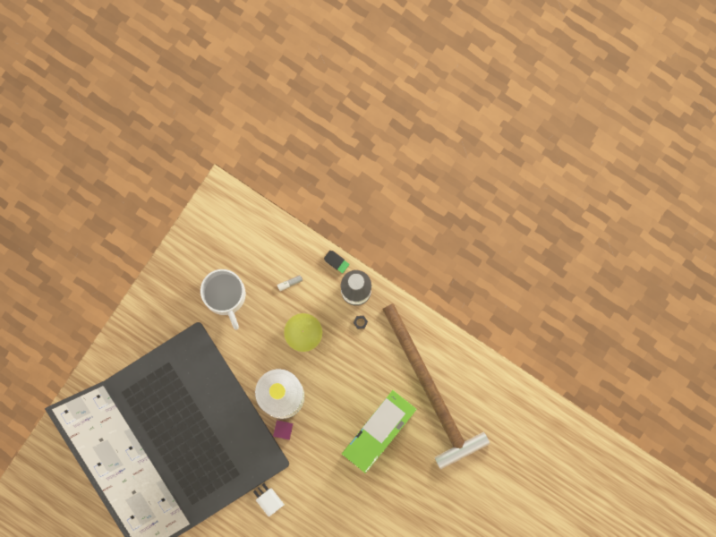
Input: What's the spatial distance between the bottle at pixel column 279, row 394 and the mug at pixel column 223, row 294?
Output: 1.3 ft
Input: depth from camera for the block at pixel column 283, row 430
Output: 15.8 ft
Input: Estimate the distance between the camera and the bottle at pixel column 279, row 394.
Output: 14.9 ft
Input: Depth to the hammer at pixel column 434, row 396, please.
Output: 15.8 ft
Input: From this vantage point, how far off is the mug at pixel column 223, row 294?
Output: 15.9 ft
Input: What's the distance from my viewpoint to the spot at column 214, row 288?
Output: 15.9 ft
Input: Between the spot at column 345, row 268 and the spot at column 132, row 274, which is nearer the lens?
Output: the spot at column 345, row 268
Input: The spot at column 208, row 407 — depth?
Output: 15.8 ft
